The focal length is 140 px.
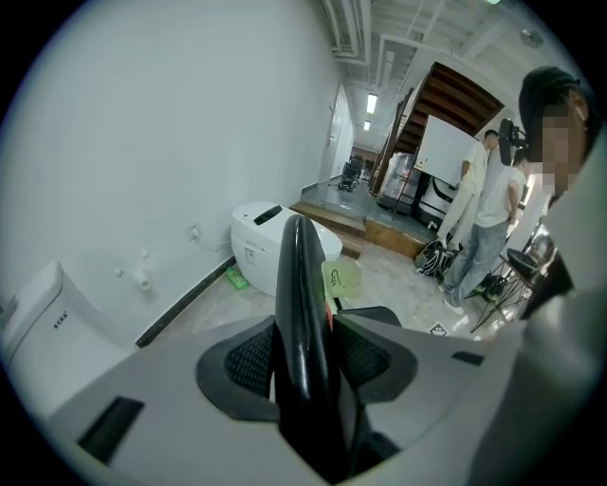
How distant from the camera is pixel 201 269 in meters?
0.815

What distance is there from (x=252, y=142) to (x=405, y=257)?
219.6 cm

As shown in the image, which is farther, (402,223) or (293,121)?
(402,223)

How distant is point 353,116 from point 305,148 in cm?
413.9

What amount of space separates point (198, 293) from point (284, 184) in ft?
4.357

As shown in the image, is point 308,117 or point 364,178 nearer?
point 308,117

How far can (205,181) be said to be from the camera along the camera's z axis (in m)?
0.646

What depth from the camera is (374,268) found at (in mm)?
1462

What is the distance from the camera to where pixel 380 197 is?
8.490 ft

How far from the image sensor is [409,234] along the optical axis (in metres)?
1.687

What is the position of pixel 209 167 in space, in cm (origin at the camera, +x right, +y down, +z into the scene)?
(-52.3, -41.8, 62.9)

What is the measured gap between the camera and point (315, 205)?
2.087 meters

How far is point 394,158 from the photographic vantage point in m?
2.297

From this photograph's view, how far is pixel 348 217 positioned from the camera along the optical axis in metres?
1.948

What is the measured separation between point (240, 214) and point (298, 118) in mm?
1291

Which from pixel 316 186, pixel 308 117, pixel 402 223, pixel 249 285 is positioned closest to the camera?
pixel 249 285

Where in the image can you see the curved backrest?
(298,305)

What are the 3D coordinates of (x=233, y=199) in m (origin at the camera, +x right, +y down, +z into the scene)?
(-0.501, -0.313, 0.906)
